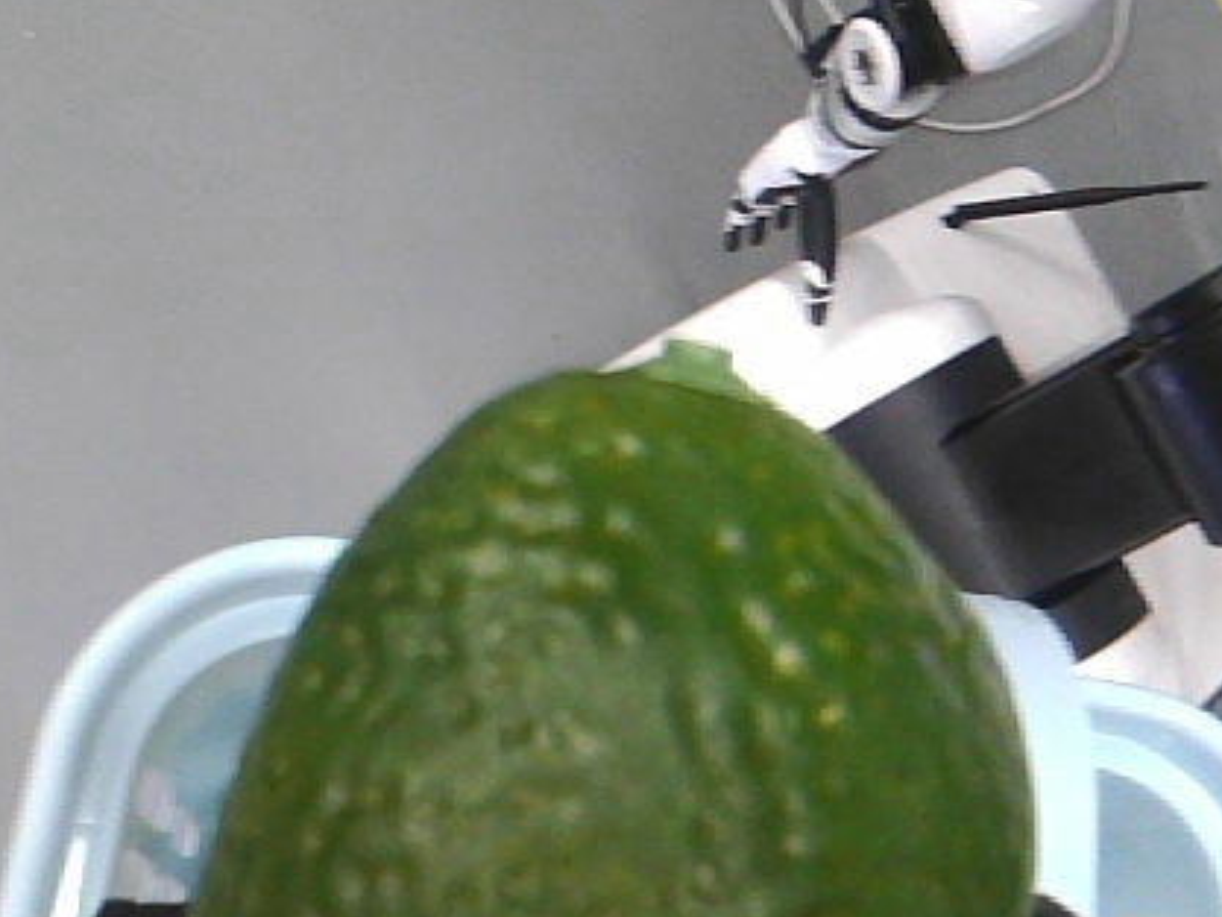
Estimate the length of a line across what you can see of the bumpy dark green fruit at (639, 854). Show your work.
Real size ≈ 5.5 cm
Edge pixels: (212, 854), (1032, 854)
Size in pixels = 1032 - 212 = 820 px
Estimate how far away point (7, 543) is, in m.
1.129
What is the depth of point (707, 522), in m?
0.091
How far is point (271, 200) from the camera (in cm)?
126.2
